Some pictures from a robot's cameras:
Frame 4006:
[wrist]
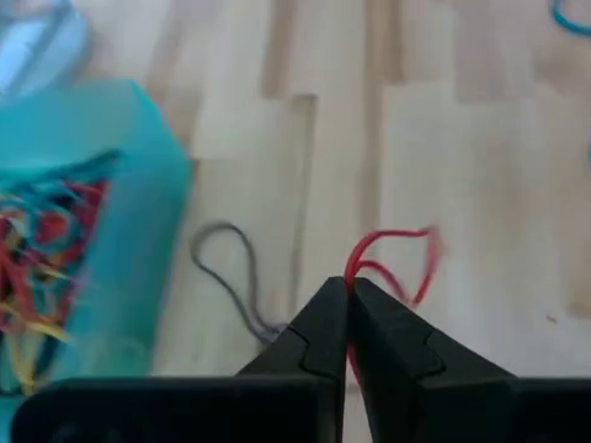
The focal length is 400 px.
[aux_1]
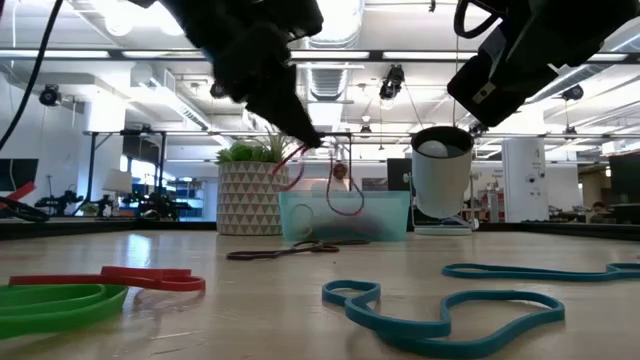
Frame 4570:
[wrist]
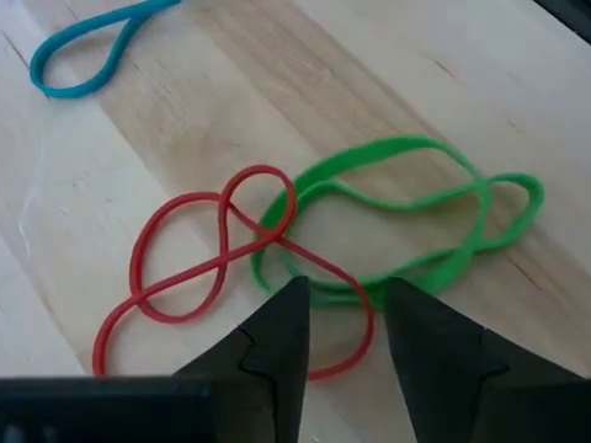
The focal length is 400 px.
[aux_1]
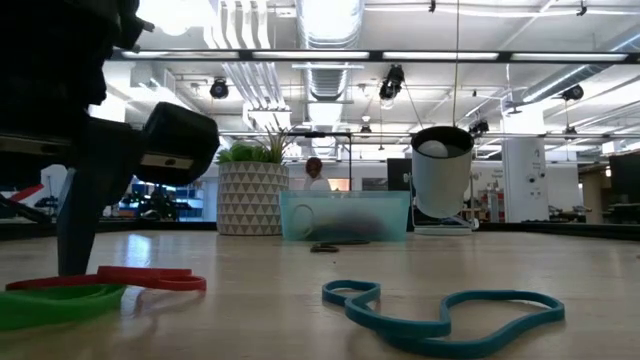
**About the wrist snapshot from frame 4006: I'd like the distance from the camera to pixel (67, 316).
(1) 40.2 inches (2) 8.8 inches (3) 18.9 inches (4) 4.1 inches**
(2)

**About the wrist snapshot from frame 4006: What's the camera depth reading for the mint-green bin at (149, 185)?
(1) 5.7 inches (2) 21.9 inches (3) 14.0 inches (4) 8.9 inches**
(4)

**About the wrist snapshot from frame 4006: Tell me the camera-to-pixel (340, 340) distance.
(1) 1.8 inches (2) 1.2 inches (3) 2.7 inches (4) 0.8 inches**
(3)

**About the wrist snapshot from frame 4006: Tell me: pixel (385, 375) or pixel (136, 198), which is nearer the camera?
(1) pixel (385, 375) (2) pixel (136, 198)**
(1)

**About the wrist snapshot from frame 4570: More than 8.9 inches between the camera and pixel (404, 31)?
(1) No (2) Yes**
(1)

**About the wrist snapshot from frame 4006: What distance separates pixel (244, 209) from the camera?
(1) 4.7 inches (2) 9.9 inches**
(2)

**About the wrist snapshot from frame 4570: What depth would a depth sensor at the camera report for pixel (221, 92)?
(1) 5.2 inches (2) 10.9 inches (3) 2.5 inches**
(1)

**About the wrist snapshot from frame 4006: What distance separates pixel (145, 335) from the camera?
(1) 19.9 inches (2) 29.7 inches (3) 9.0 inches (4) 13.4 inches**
(3)

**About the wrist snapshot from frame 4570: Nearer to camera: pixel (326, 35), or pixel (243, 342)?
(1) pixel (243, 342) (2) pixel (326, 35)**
(1)

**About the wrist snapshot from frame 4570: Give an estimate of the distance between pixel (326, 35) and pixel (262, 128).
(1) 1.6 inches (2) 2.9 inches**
(1)

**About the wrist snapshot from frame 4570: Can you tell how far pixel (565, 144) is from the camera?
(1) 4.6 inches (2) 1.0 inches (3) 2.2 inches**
(1)

